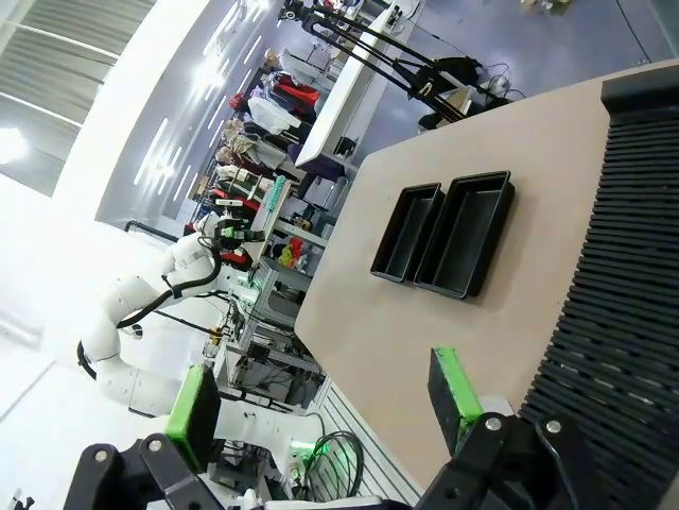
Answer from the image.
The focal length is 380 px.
Judging by depth only, is the surface at (124, 120) nearer to the viewer than the surface at (425, 177)?
Answer: No
When you look at this photo, can you tell me which of the two, the surface at (221, 336) or the surface at (321, 481), is positioned farther away from the camera that took it?
Answer: surface at (221, 336)
In this image, which is closer: the surface at (656, 230) or the surface at (325, 120)?
Answer: surface at (656, 230)
From the camera, how far is the surface at (536, 132), in inches? Digits only.
Answer: 19.7
Measure the surface at (321, 481) to the surface at (536, 132), straight line. Give it in inches. Digits only.
Answer: 36.7
The surface at (124, 120) and the surface at (325, 120): distance, in inches? Digits only.
Answer: 112.7
